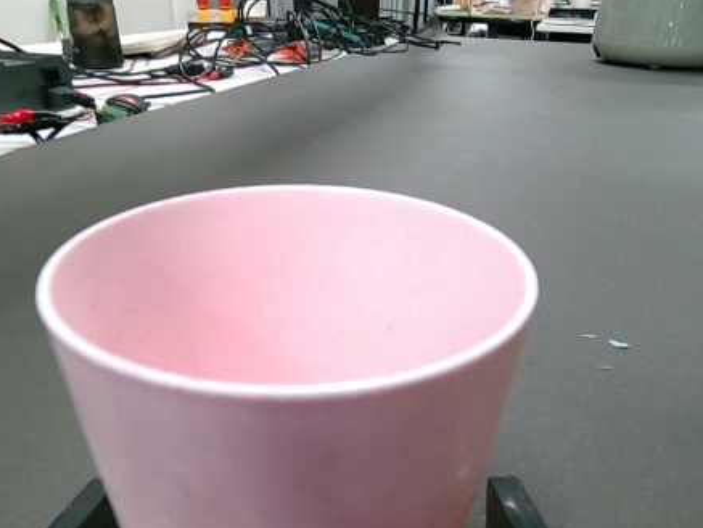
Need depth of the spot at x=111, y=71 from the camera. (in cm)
It's roughly 94.5 centimetres from the lens.
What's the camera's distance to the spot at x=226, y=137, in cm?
It's 54.4 centimetres away.
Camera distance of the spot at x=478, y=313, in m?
The spot at x=478, y=313 sits about 0.112 metres away.
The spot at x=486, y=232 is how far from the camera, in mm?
It's about 112 millimetres away.
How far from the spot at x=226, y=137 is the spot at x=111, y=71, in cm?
The distance is about 50.7 centimetres.
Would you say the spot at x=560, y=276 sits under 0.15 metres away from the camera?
No.
